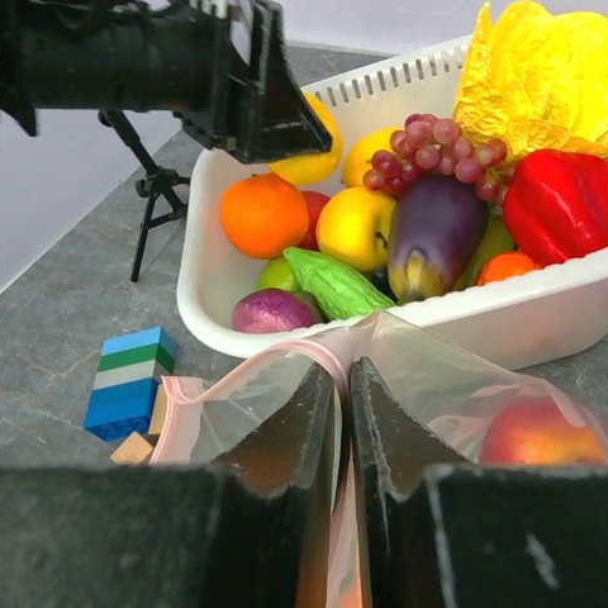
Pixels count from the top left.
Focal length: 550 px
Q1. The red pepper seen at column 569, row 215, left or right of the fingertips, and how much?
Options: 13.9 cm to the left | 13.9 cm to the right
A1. 13.9 cm to the right

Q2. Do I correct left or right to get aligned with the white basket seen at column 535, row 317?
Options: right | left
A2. right

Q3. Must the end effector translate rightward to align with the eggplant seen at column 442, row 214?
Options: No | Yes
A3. Yes

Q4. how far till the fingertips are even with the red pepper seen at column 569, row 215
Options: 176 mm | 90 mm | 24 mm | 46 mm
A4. 176 mm

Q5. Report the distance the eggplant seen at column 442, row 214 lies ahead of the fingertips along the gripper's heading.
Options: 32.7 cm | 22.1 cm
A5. 22.1 cm

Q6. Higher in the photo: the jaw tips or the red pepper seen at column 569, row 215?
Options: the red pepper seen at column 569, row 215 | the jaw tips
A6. the red pepper seen at column 569, row 215

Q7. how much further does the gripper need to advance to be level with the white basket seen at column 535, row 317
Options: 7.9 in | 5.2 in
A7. 5.2 in

